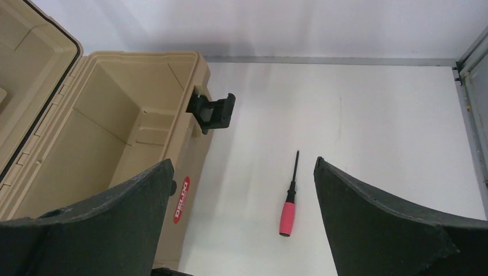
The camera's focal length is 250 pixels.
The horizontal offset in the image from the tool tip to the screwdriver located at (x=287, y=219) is 2.8 inches to the right.
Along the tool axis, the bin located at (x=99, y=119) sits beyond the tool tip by 9.7 inches.
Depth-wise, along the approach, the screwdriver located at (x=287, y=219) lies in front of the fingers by 2.9 inches.
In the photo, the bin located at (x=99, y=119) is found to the left of the gripper.
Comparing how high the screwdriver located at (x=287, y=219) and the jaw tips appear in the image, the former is lower.
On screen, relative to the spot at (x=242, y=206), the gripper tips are higher.
